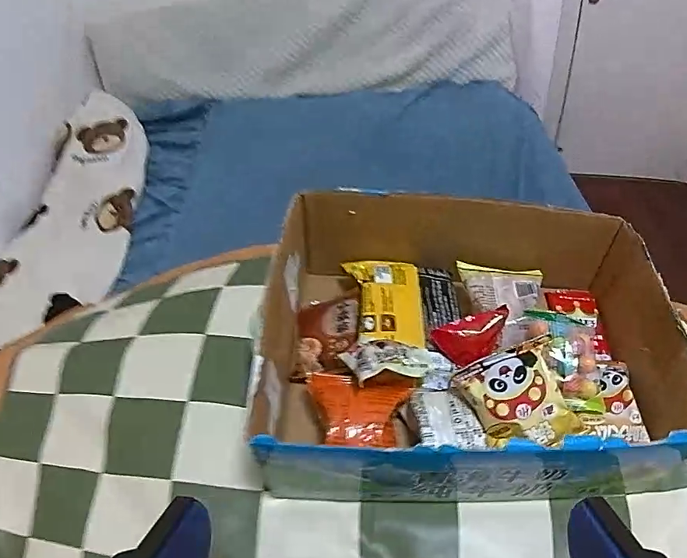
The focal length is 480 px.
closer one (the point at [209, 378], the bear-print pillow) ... The point at [209, 378]
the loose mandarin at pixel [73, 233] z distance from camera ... Not found
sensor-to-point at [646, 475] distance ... 29.4 cm
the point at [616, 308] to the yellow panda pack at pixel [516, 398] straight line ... 19.5 cm
